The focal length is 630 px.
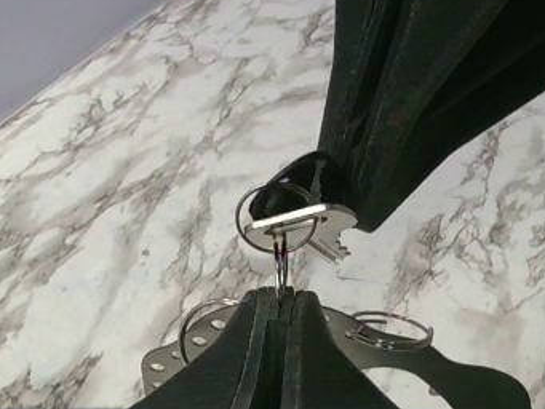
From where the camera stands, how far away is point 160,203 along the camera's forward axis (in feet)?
1.986

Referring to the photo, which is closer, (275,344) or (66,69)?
(275,344)

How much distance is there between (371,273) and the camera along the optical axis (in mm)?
511

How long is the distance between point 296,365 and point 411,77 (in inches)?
2.31

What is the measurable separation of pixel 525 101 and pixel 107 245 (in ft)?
1.584

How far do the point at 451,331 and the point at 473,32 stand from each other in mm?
392

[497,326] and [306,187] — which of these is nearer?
[306,187]

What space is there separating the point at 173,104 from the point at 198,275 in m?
0.251

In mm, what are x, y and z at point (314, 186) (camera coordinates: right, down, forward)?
(9, -4, 139)

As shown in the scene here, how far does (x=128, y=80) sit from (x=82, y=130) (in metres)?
0.094

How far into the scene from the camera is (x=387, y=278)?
50.6 centimetres

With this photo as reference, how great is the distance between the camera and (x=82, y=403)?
0.468 metres

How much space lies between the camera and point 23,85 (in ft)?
2.489

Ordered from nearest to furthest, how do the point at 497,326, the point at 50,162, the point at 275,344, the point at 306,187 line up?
the point at 275,344 < the point at 306,187 < the point at 497,326 < the point at 50,162

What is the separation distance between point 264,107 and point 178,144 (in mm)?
102

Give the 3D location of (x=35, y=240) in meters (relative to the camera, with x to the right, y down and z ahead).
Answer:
(-0.219, 0.034, 0.595)

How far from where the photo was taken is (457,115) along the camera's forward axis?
146 millimetres

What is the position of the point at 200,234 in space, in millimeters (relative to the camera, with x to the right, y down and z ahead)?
(-64, 27, 571)

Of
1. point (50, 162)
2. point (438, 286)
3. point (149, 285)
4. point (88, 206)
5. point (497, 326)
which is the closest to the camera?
point (497, 326)

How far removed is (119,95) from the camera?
74.0 cm

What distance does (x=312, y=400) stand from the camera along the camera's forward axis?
8.1 centimetres

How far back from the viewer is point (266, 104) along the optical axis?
0.690 metres

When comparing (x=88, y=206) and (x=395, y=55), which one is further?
(x=88, y=206)
